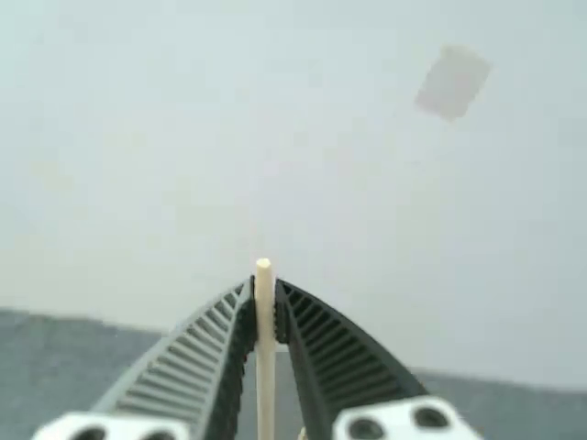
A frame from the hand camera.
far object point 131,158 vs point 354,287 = Point 354,287
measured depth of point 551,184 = 48 cm
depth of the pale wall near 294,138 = 42 cm
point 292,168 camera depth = 43 cm
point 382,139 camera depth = 43 cm
